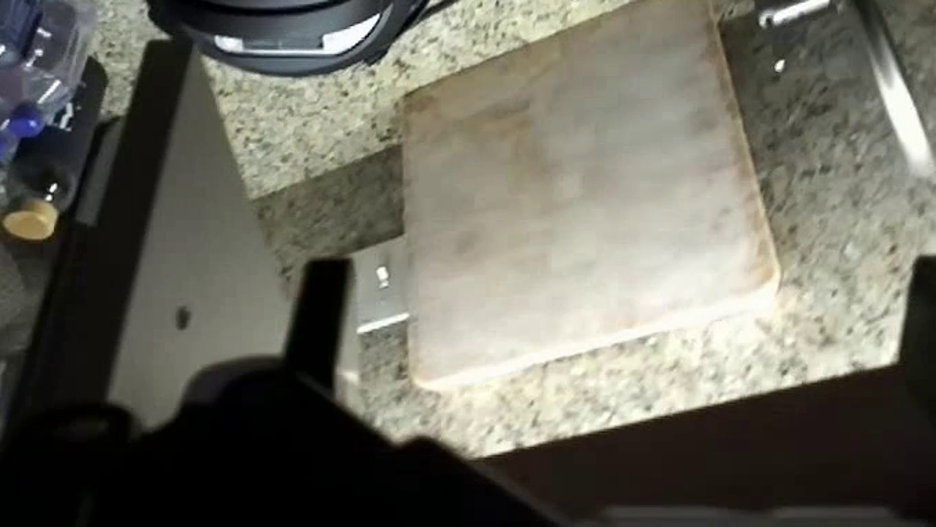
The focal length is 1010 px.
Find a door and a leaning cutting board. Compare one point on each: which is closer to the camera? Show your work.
Door: at (201, 233), depth ≈ 35.7 cm
Leaning cutting board: at (581, 184), depth ≈ 101.6 cm
Comparison: 35.7 < 101.6
Closer: door
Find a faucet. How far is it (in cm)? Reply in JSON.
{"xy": [877, 44], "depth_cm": 73.0}
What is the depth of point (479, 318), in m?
1.004
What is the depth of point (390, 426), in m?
1.056
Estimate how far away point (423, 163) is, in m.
1.146
